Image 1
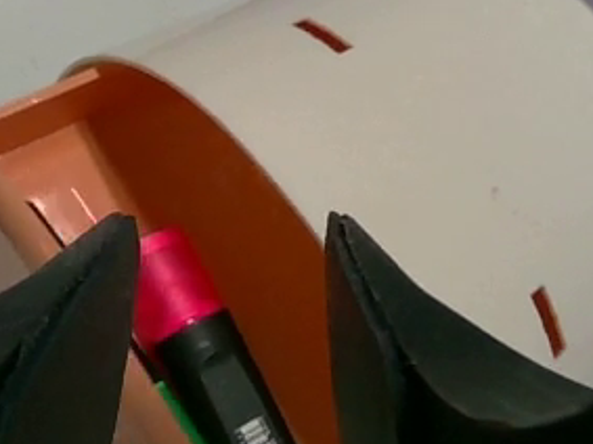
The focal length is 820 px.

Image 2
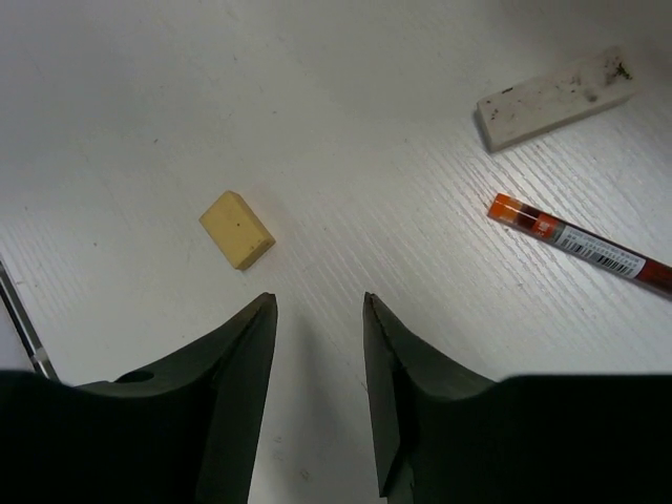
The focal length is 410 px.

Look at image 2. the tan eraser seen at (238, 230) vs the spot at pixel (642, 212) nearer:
The spot at pixel (642, 212).
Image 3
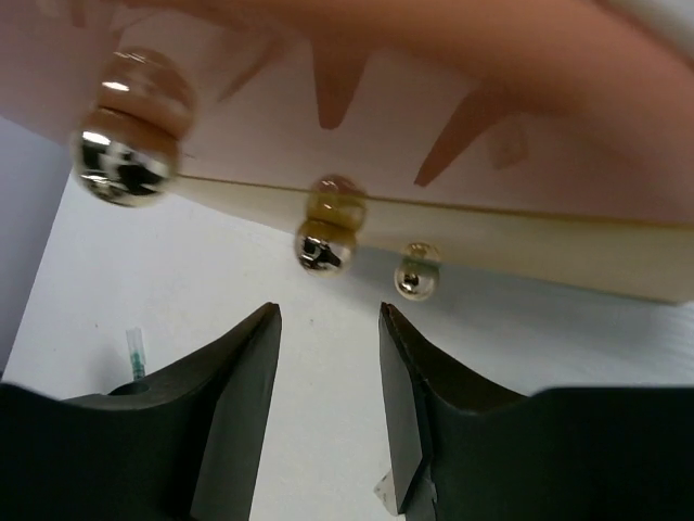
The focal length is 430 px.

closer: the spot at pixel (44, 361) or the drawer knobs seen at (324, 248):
The drawer knobs seen at (324, 248).
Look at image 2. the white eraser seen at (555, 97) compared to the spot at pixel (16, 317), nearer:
The white eraser seen at (555, 97).
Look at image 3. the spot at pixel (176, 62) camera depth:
8 cm.
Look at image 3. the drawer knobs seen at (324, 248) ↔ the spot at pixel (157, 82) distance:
7 cm.
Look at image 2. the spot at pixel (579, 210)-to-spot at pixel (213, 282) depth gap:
5 cm.
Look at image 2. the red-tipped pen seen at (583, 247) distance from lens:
16 cm.
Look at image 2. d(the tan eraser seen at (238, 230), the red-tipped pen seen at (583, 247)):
15 cm.
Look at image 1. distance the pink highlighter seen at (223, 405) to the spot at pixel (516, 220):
11 cm.
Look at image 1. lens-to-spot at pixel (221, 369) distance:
26 cm.
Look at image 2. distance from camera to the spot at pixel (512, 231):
17 cm.
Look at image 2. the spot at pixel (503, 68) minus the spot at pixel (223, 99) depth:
-4 cm.
